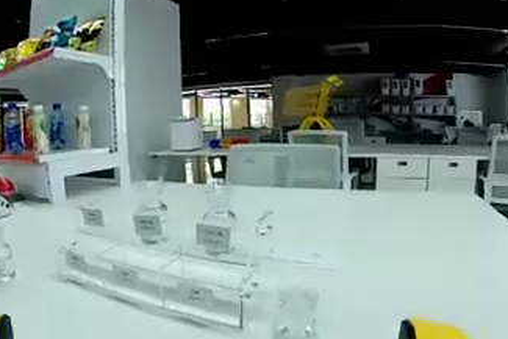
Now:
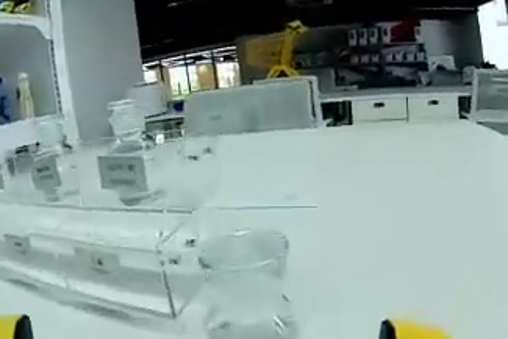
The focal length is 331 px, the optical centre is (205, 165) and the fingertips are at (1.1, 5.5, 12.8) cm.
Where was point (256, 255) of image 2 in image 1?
[303, 299]
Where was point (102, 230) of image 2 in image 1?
[195, 271]
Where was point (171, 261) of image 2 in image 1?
[245, 296]
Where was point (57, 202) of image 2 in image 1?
[153, 245]
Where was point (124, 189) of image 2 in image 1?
[211, 246]
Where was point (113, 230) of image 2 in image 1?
[203, 272]
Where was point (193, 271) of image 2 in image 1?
[255, 302]
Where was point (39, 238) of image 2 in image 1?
[147, 272]
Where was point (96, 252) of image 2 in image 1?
[194, 286]
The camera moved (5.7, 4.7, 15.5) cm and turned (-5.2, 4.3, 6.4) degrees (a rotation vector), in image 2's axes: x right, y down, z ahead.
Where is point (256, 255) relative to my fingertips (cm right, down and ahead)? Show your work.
In image 1: (303, 299)
Lens distortion: too large to triangulate
Depth by eye ≈ 12.4 cm
Right of the camera ≈ 2.0 cm
Down from the camera ≈ 3.5 cm
Offset = (right, down, depth) - fingertips = (2.0, 3.5, 12.4) - (1.1, 5.5, 12.8) = (0.9, -2.0, -0.4) cm
Would the fingertips close on that exact spot? no
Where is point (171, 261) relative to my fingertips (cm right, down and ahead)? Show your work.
In image 1: (245, 296)
Lens distortion: too large to triangulate
Depth by eye ≈ 22.7 cm
Right of the camera ≈ -2.4 cm
Down from the camera ≈ 6.9 cm
Offset = (right, down, depth) - fingertips = (-2.4, 6.9, 22.7) - (1.1, 5.5, 12.8) = (-3.5, 1.4, 9.9) cm
Would the fingertips close on that exact spot? no
